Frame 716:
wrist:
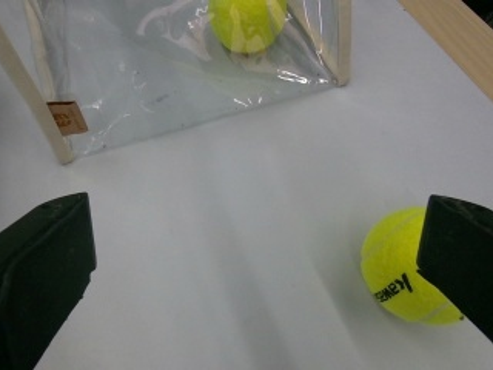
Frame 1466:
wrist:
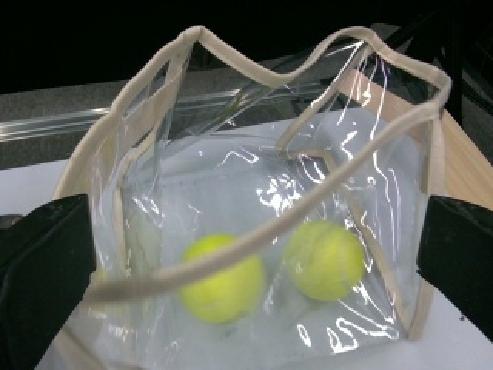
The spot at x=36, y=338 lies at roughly 0.060 m from the camera.
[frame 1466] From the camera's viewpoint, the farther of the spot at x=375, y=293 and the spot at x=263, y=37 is the spot at x=263, y=37.
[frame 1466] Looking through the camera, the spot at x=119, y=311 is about 0.291 m away.
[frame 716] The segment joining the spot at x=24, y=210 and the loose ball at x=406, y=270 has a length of 0.249 m.
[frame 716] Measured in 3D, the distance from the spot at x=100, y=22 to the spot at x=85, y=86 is 0.082 m.
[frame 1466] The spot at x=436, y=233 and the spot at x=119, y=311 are 0.278 m apart.
